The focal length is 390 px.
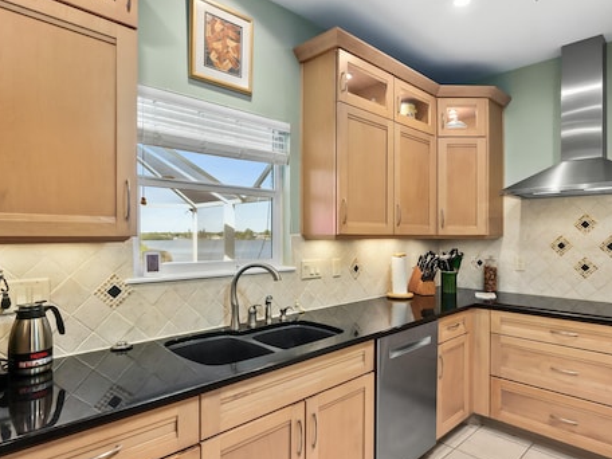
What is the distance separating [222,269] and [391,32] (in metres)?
1.85

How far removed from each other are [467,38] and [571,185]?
1.21 meters

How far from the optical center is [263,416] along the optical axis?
1439 mm

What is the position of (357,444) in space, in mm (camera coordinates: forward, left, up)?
(1786, -250, -1016)

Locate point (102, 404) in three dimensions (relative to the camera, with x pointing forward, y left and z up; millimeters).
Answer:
(1153, 566, -496)

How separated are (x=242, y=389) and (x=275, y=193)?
1.24 m

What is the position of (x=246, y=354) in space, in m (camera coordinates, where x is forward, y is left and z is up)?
(1.88, 0.27, -0.60)

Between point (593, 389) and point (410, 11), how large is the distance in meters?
2.46

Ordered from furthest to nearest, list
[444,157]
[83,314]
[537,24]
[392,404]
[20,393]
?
[444,157], [537,24], [392,404], [83,314], [20,393]

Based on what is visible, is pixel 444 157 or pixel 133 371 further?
pixel 444 157

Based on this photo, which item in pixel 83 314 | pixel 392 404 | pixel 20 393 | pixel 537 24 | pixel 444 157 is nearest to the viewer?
pixel 20 393

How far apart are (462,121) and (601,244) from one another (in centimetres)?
136

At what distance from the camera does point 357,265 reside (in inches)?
106

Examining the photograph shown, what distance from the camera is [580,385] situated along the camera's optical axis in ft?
6.86

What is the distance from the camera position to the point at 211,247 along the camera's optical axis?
214 cm

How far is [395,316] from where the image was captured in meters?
2.22

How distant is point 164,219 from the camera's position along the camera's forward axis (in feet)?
6.52

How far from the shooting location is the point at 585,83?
8.19 ft

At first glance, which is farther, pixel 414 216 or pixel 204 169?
pixel 414 216

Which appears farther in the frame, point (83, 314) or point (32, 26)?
point (83, 314)

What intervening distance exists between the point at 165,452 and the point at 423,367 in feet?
4.66

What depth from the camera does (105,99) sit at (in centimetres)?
141

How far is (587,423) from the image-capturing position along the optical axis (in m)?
2.07
